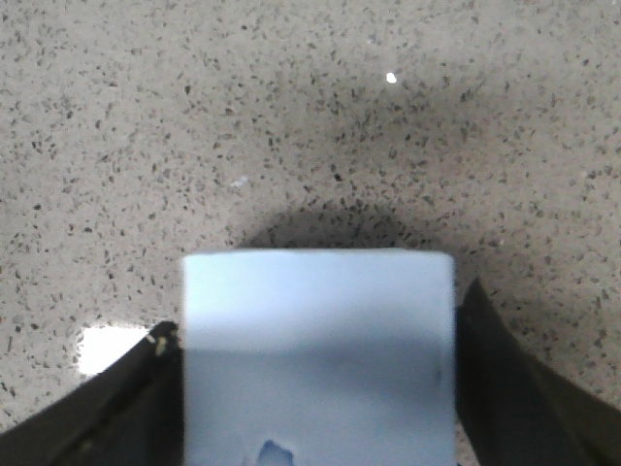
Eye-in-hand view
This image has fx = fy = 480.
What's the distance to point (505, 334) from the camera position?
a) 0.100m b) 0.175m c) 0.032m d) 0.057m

a

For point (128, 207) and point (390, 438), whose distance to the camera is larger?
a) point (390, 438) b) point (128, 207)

b

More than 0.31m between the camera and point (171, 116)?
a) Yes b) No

b

